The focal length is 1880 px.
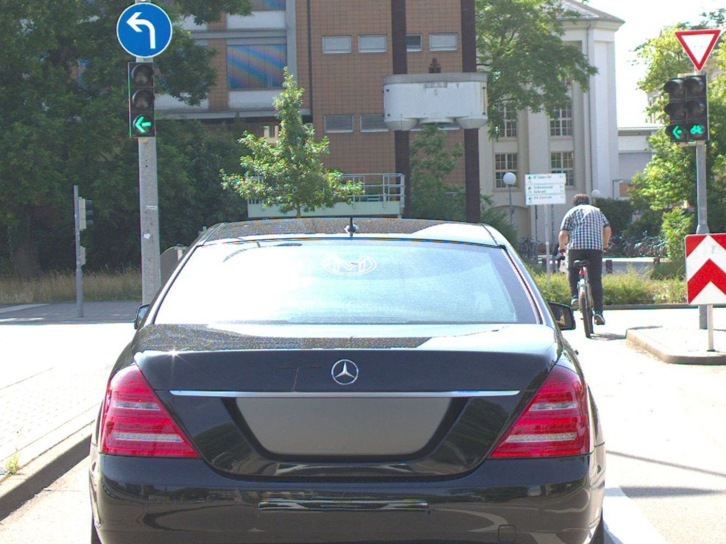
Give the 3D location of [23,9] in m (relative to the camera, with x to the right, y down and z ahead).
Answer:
(-10.37, -8.00, 57.72)

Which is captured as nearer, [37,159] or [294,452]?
[294,452]

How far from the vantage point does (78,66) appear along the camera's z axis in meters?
70.3

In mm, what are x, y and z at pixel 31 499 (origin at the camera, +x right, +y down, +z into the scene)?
(-1738, 1186, 9937)

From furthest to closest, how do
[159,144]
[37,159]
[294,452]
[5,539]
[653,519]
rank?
[159,144] > [37,159] > [653,519] > [5,539] > [294,452]

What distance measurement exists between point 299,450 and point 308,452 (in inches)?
2.4

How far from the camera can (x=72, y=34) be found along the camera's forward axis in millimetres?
58605

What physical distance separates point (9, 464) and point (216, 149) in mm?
56297

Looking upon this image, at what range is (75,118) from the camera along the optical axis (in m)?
58.5

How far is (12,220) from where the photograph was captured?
234ft

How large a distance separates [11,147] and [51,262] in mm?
7076

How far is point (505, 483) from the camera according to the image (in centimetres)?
592

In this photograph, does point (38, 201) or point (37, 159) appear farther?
point (38, 201)

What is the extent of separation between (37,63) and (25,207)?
4.46 m

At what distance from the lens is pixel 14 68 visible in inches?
2264

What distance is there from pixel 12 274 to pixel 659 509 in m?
55.3

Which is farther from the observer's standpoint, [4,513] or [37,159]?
[37,159]

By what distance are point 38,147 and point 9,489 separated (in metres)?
48.7

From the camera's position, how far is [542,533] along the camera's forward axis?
595cm

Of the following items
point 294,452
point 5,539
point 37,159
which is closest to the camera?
point 294,452

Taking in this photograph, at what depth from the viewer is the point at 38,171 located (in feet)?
189

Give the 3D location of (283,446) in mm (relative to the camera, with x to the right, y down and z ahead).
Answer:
(-253, 554, 6048)

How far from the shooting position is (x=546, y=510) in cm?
595
